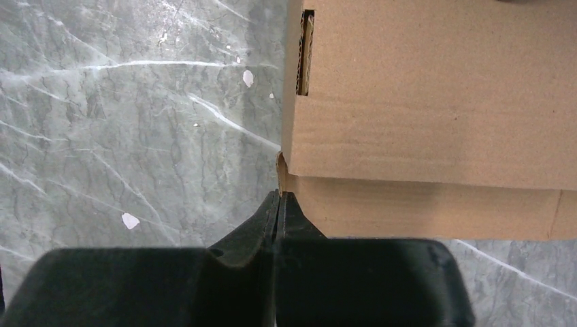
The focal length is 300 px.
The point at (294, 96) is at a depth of 110 mm.
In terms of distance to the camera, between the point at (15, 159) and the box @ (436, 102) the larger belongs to the point at (15, 159).
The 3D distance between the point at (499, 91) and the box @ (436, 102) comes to 27 mm.
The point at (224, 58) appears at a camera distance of 154 mm.
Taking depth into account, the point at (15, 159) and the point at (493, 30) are 236 mm apart.
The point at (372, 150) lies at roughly 115 mm from the camera.
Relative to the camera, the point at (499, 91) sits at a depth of 116 mm.
